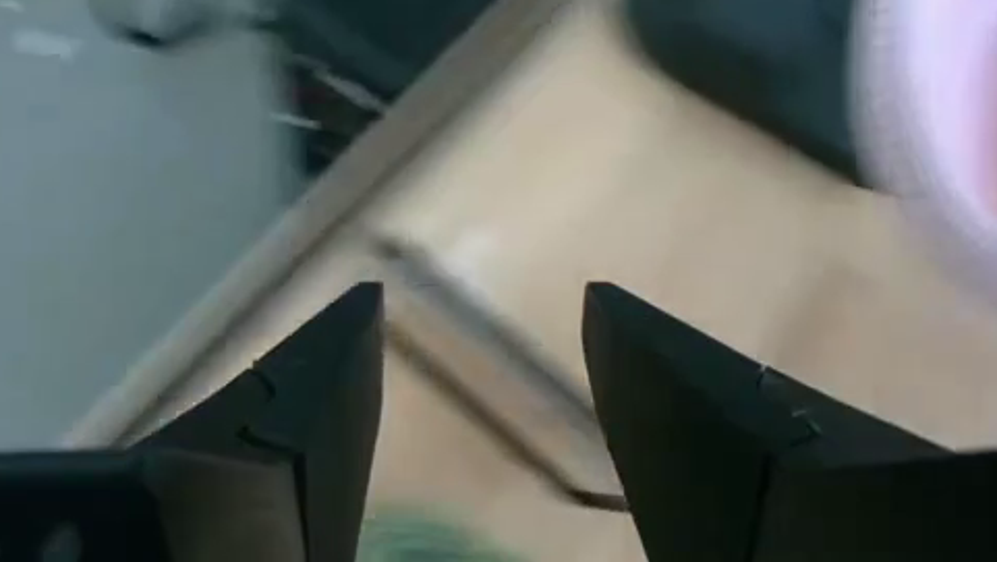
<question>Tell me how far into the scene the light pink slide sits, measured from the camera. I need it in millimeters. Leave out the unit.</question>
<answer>180</answer>
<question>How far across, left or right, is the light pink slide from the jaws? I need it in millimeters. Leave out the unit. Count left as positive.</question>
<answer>-137</answer>
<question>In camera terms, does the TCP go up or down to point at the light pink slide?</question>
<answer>up</answer>
